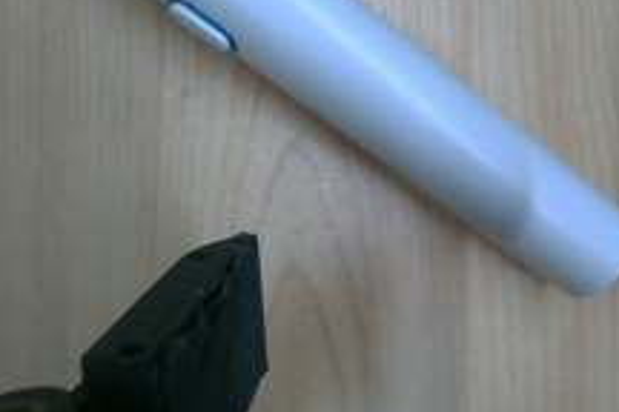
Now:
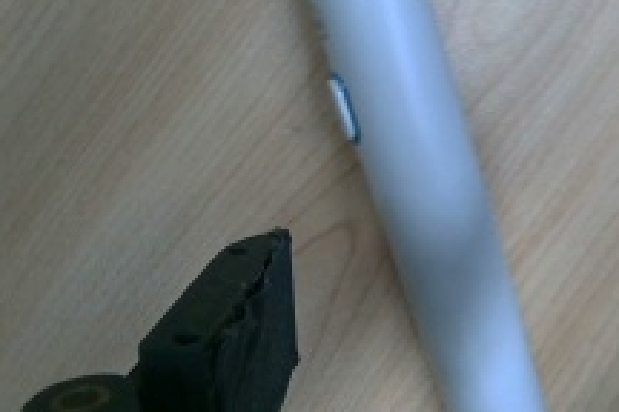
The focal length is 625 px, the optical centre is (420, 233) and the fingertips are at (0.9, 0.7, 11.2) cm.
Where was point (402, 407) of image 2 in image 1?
[471, 287]
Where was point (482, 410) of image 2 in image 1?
[547, 231]
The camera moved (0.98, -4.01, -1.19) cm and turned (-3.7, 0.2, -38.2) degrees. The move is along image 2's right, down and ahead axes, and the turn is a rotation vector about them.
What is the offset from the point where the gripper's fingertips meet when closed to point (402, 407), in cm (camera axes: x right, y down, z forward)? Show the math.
Same point in image 1: (471, 287)
Lens distortion: small
With the camera's turn undone = (471, 287) rotated by (3.7, -0.2, 38.2) degrees = (438, 269)
Shift in y = 269 − 407 = -138 px
Pixels from centre = 269 − 233 = 36 px
Depth = (focal length × move down − pixels from centre × move ahead) / shift = (625 × (-4.01) − 36 × (-1.19)) / (-138) = (-2506.25 − (-42.84)) / (-138) = -2463.41 / (-138) = 17.9 cm
Right of the camera = (x − centre x) × depth / focal length = (402 − 420) × 17.9 / 625 = -0.5 cm
Down from the camera = (y − centre y) × depth / focal length = (407 − 233) × 17.9 / 625 = 5.0 cm
Offset = (right, down, depth) − fingertips = (-0.5, 5.0, 17.9) − (0.9, 0.7, 11.2) = (-1.4, 4.3, 6.7) cm
Between the fingers? no
